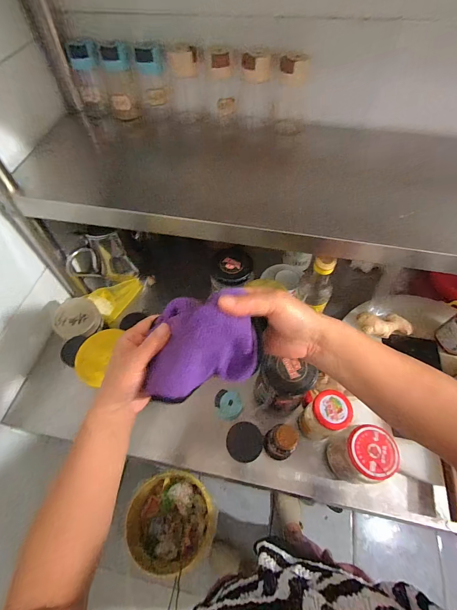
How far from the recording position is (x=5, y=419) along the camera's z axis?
564 mm

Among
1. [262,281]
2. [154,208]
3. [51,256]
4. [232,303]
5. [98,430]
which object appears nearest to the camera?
[232,303]

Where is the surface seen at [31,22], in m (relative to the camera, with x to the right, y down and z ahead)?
(-0.321, -0.459, 0.485)

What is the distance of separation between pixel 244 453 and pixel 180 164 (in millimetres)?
562

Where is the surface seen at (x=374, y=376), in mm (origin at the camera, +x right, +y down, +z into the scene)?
(140, 69, 285)

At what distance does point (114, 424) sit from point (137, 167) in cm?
51.6

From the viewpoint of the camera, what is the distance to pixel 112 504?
1.042 ft

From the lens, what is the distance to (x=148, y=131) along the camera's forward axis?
0.59m

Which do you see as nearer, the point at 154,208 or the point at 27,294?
the point at 27,294

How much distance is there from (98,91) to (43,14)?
4.64 inches

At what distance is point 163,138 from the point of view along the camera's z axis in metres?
0.60

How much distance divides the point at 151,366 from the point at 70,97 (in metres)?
0.57

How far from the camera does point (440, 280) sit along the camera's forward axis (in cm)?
69.4

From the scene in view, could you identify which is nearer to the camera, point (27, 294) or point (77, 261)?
point (27, 294)

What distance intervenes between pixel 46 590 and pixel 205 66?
69.4 cm

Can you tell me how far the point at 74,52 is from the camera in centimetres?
50.3

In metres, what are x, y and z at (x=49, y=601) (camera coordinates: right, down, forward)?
(-0.159, 0.264, 0.266)

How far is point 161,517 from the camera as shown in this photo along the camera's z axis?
0.92 metres

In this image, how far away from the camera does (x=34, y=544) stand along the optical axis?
286mm

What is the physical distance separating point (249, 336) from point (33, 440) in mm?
590

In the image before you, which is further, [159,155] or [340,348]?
[159,155]

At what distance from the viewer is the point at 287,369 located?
0.45 metres

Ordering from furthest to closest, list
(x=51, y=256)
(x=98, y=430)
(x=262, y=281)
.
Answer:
1. (x=51, y=256)
2. (x=262, y=281)
3. (x=98, y=430)
